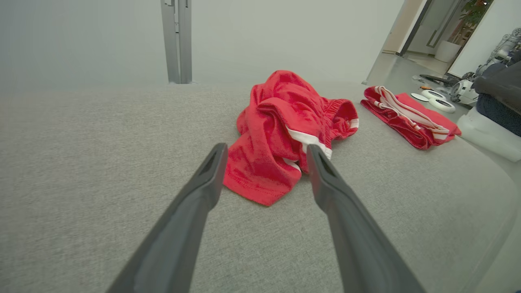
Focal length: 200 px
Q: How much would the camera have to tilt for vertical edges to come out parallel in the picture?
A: 41°
